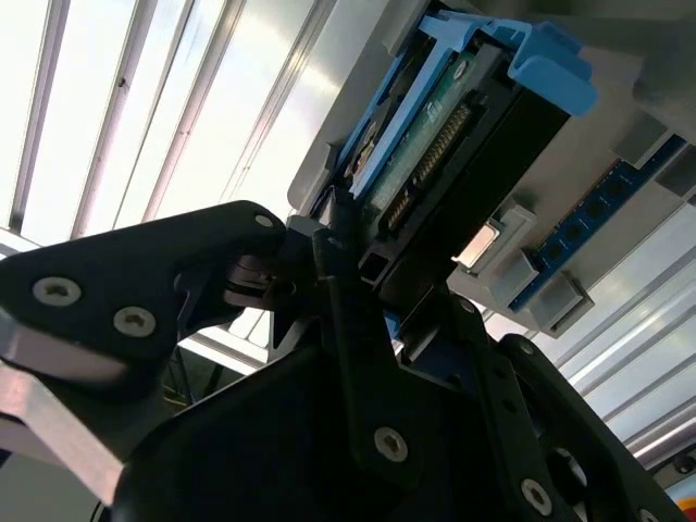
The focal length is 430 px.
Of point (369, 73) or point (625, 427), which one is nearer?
point (369, 73)

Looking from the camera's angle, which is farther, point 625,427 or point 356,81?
point 625,427

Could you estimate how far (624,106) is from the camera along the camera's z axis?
23.0cm

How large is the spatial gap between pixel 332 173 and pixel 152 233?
6.30 inches

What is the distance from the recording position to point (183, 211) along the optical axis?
286mm

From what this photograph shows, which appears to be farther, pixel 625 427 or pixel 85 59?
pixel 625 427

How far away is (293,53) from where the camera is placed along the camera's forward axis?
232 mm

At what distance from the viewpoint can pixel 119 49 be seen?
0.771 feet

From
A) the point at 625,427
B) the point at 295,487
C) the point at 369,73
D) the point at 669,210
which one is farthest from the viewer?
the point at 625,427

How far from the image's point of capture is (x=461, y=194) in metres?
0.099

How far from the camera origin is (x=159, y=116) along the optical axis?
25.4cm

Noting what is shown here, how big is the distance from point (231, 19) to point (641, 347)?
0.359 m

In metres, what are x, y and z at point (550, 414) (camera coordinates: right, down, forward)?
(0.049, 0.037, 0.102)

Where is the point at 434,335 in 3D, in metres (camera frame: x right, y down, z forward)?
(0.024, 0.021, 0.116)

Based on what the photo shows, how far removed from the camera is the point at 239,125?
254mm

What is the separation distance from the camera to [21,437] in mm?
72

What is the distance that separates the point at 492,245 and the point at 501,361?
7.04 inches

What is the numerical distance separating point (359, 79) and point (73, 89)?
166 mm

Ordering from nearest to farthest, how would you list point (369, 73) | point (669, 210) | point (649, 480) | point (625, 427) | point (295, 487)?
1. point (295, 487)
2. point (649, 480)
3. point (369, 73)
4. point (669, 210)
5. point (625, 427)

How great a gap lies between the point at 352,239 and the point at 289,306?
0.028 meters

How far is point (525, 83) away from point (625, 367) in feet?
1.102

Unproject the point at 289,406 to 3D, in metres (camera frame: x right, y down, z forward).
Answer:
(-0.009, 0.024, 0.072)

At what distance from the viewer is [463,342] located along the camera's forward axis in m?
0.107
